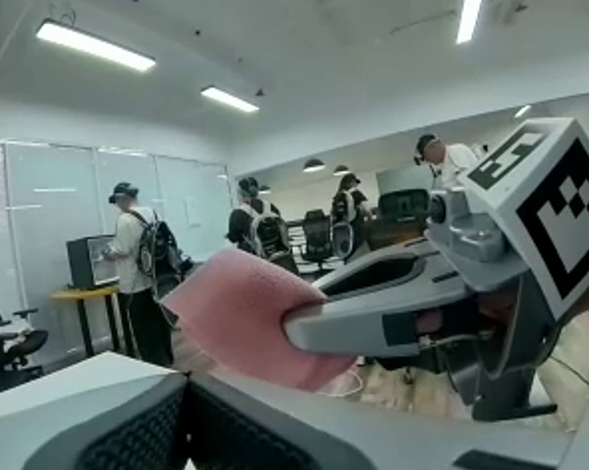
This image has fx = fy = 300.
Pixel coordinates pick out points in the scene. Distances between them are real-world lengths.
The distance separating point <408, 395> and point <219, 331> is roughly 1.99 m.
The camera sees point <76, 216> at a depth of 2.75 m.
Along the camera's viewing axis, point <408, 395> is 1.78 m out.
